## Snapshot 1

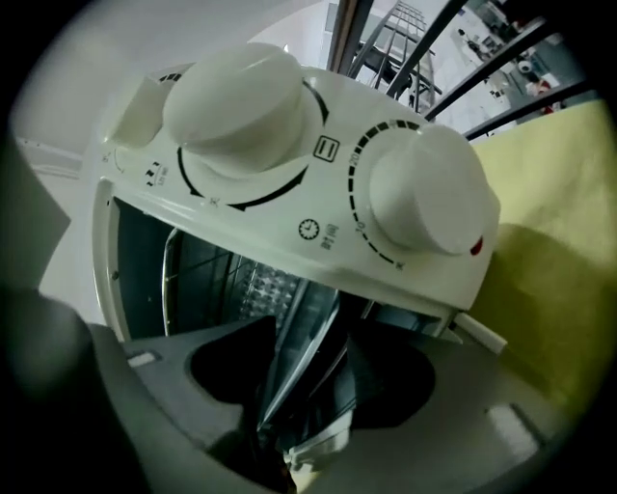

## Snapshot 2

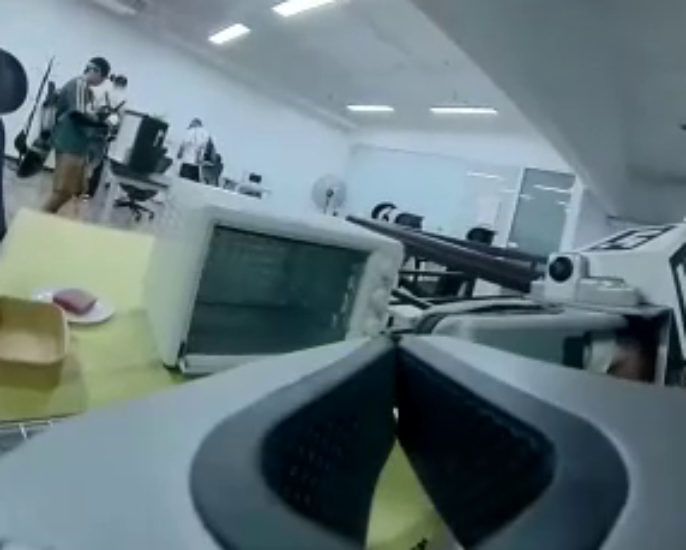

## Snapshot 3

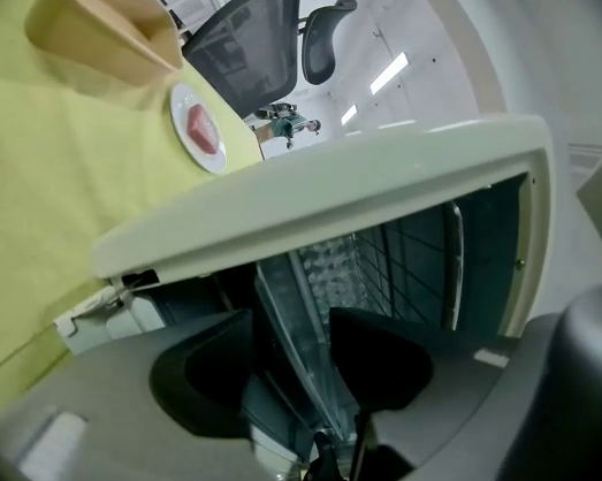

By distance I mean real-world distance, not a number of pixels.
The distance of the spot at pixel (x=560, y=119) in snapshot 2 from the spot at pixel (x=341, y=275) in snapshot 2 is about two hundred seventy-eight centimetres.
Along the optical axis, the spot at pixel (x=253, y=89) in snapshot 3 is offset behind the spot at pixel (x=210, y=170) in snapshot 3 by twenty-two centimetres.
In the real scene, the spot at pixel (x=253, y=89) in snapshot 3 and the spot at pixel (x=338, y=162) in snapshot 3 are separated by sixty-five centimetres, point to point.
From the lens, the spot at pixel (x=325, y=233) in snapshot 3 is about six centimetres away.
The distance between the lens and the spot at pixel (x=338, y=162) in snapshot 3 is four centimetres.
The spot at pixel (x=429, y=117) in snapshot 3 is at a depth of two hundred sixteen centimetres.
